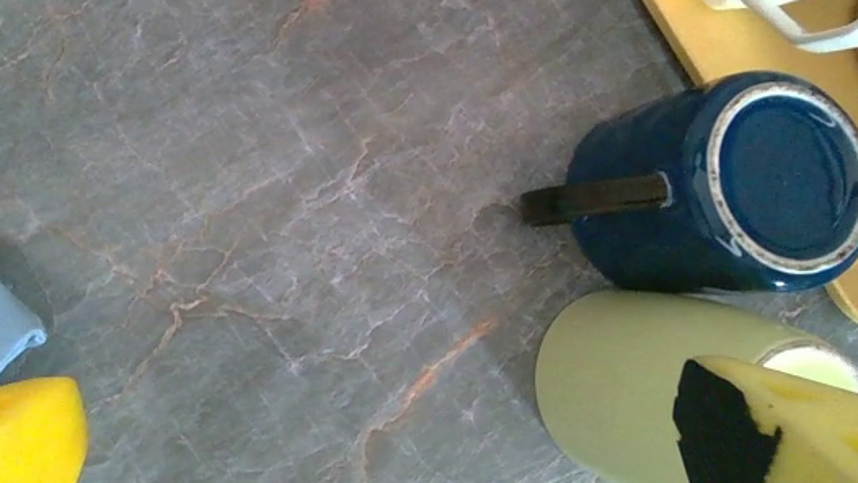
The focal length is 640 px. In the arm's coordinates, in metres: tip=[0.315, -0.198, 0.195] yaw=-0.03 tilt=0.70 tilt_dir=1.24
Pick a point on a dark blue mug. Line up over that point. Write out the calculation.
Dark blue mug: pixel (721, 180)
Where the gripper would land: (275, 329)
Error right in the image: about 0.148 m
Error up in the image: about 0.051 m
Image right, in the arm's axes = (cos(yaw), sin(yaw)) = (cos(-0.03), sin(-0.03)) = (1.000, -0.030)
Image up, in the arm's axes = (-sin(yaw), cos(yaw)) = (0.030, 1.000)
Move = error right * image right + error up * image up = 0.148 * (1.000, -0.030) + 0.051 * (0.030, 1.000) = (0.150, 0.047) m
New position = tip + move = (0.315, -0.198) + (0.150, 0.047) = (0.465, -0.151) m
Distance to move = sqrt(0.150^2 + 0.047^2) = 0.157 m
Lined up to begin with (within 0.02 m)? 0.157 >= 0.02, so no
